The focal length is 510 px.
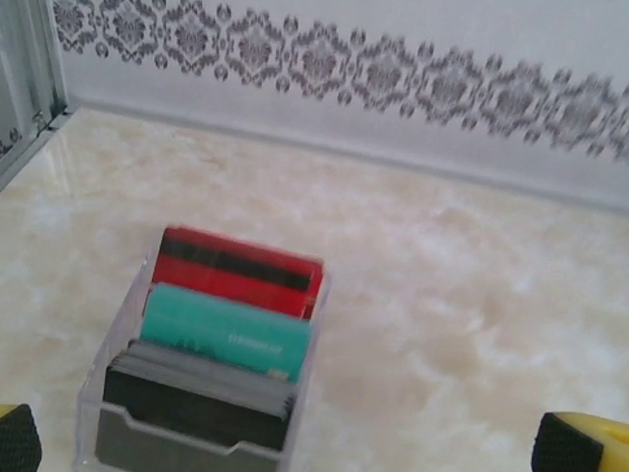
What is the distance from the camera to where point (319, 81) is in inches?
18.77

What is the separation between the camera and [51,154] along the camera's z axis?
0.425m

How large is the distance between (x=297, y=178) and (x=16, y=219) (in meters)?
0.228

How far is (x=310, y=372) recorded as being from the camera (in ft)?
1.016

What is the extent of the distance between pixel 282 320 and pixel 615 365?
0.808ft

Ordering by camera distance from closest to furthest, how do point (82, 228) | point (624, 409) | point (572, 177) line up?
point (624, 409)
point (82, 228)
point (572, 177)

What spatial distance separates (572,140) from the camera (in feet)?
1.599

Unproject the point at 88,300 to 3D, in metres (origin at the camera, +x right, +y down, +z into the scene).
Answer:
(-0.147, 0.042, 0.323)

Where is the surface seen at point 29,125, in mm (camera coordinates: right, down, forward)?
(-286, -111, 493)

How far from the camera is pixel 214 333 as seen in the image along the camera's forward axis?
25.8 cm

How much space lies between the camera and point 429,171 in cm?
49.9

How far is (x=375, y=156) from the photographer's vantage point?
51.6 centimetres

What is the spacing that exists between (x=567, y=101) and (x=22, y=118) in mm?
512

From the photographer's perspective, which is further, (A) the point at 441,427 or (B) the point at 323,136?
(B) the point at 323,136

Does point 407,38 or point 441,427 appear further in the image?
point 407,38

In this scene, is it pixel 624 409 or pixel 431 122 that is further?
pixel 431 122

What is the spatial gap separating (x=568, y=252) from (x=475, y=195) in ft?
0.301

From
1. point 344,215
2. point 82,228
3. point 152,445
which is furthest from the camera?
point 344,215

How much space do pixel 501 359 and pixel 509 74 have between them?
0.251 metres

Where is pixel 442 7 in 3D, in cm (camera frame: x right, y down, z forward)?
(10.4, -18.6, 42.4)

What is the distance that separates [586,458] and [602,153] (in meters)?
0.481

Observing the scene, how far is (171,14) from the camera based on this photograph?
0.452 meters

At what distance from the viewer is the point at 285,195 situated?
17.11 inches
